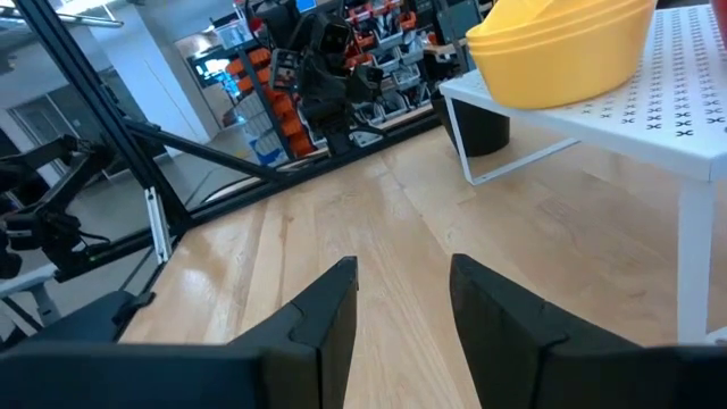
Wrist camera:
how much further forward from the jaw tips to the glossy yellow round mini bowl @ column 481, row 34 18.6 cm
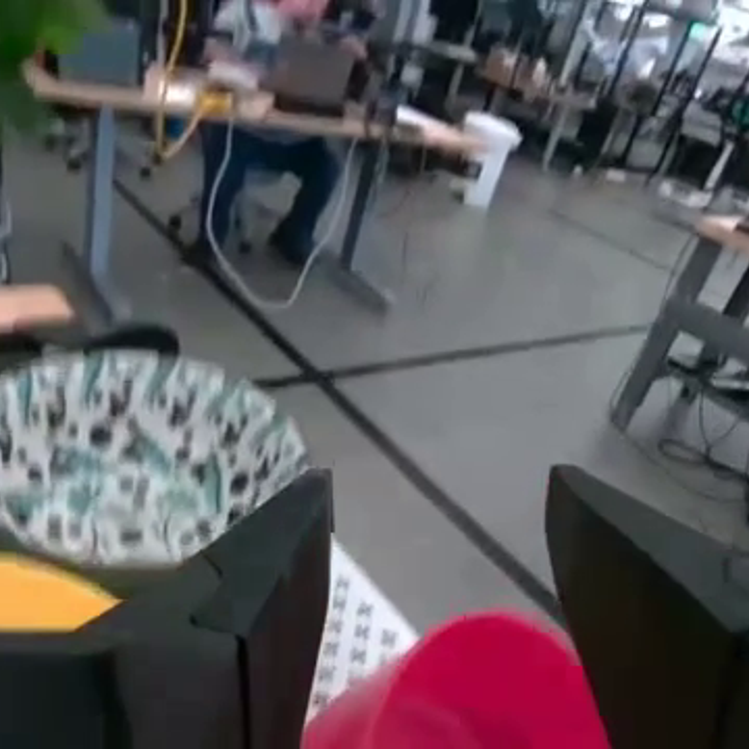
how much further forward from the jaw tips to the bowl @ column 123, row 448 15.9 cm
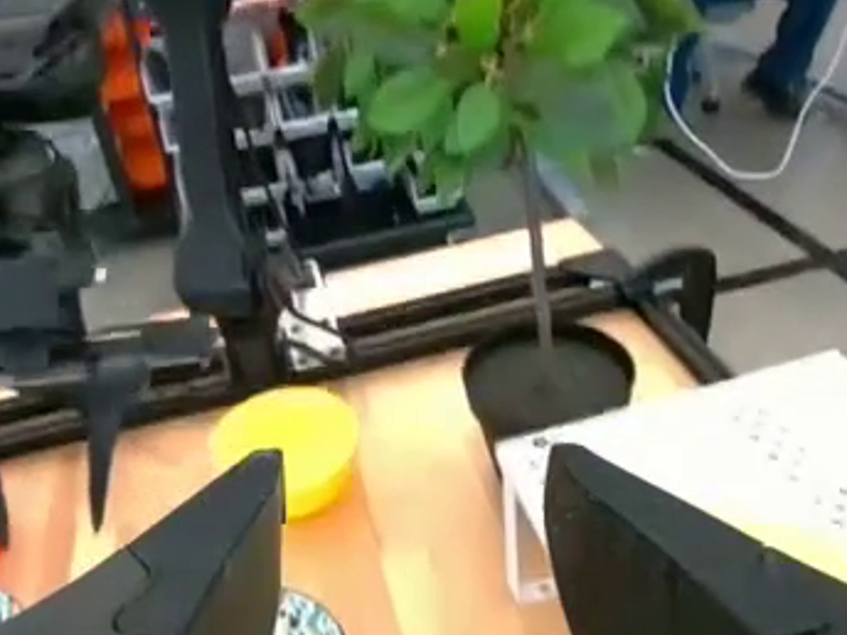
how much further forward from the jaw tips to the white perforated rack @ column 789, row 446 28.7 cm
